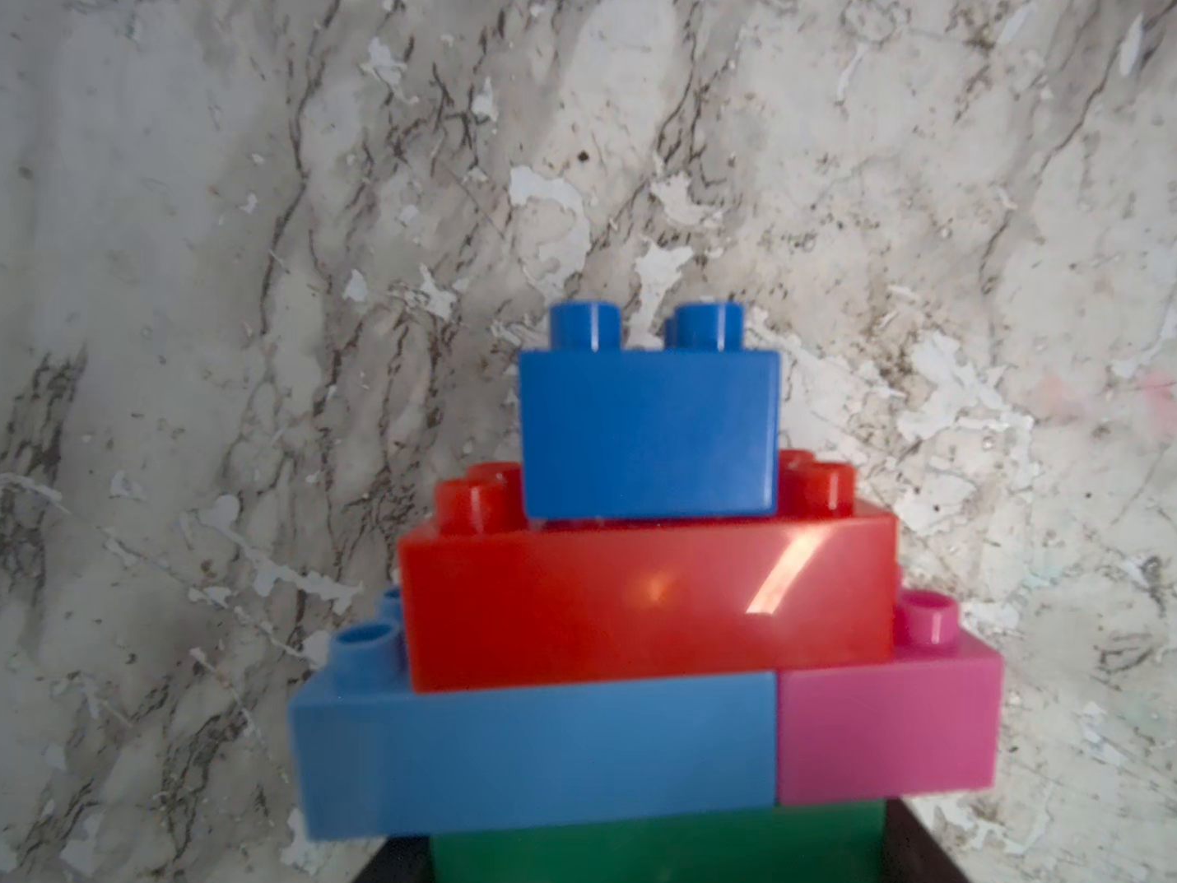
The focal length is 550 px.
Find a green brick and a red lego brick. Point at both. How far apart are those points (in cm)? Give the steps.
Green brick: at (764, 868), depth ≈ 7.1 cm
Red lego brick: at (560, 601), depth ≈ 6.5 cm
Offset across the image ≈ 4.2 cm
Depth offset = 7.1 - 6.5 = 0.6 cm
Total distance = √(offset across the image² + depth offset²) = √(4.2² + 0.6²) = 4.2 cm
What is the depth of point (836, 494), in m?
0.070
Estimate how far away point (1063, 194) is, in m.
0.127
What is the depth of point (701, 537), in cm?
6.5
